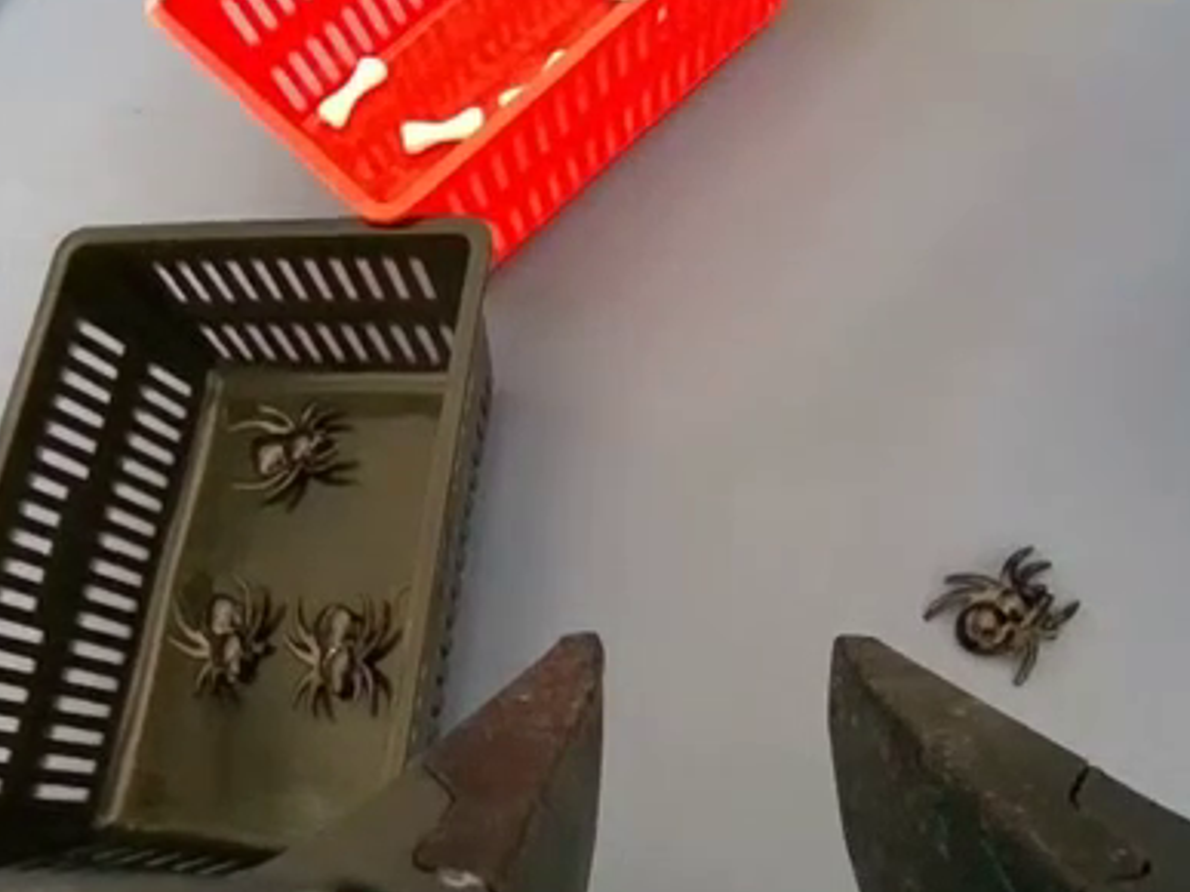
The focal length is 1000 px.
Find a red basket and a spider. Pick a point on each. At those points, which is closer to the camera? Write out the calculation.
Red basket: pixel (465, 16), depth: about 31.2 cm
Spider: pixel (1010, 619), depth: about 22.3 cm
Compare the depths: 22.3 < 31.2
Answer: spider
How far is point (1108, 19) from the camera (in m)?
0.27
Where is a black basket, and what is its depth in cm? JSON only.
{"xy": [198, 318], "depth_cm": 26.5}
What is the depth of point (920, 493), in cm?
23.9
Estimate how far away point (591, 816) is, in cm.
9.4
